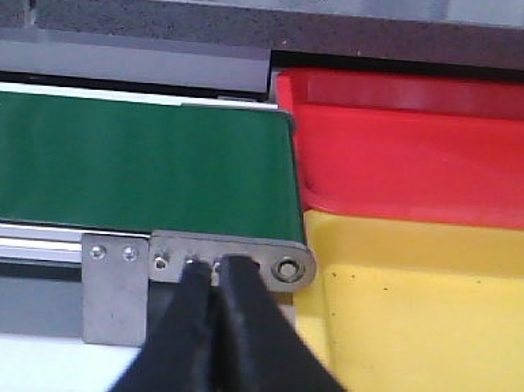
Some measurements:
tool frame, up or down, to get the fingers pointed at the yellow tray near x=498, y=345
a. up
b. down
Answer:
b
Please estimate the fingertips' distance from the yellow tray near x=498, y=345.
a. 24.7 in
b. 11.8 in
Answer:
b
